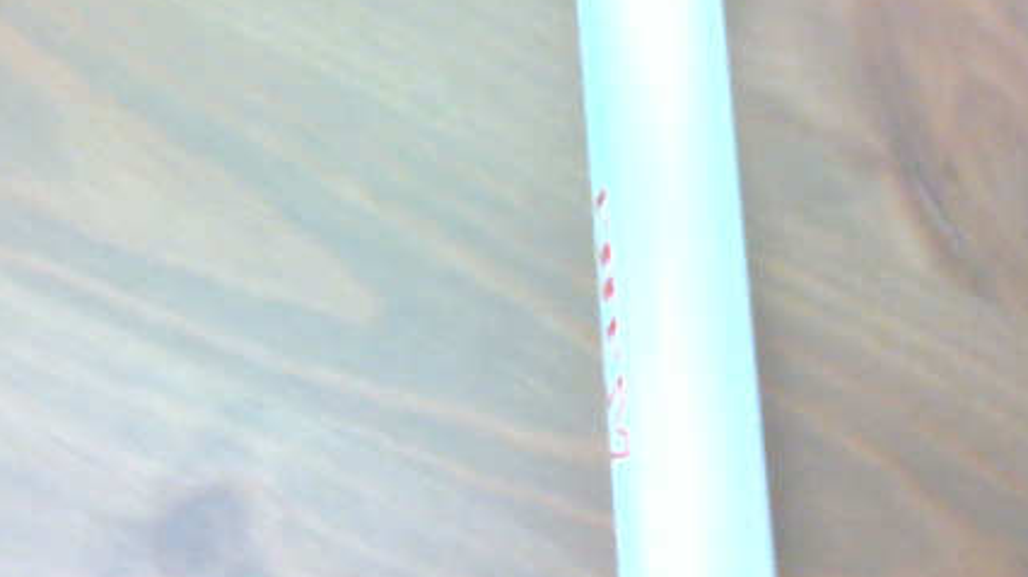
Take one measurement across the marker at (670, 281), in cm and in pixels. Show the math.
True span ~ 1.6 cm
Edges: (598, 287), (747, 276)
Apparent span = sqrt((747 - 598)**2 + (287 - 276)**2) = 149 px
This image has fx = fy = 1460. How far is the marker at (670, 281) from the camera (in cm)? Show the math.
Depth = focal length * true span / apparent span = 1460 * 1.6 / 149 = 15.7 cm
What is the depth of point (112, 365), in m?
0.173
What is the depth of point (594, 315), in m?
0.172
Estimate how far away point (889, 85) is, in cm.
17.7
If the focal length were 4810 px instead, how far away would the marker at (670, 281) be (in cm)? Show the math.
Depth = focal length * true span / apparent span = 4810 * 1.6 / 149 = 51.7 cm
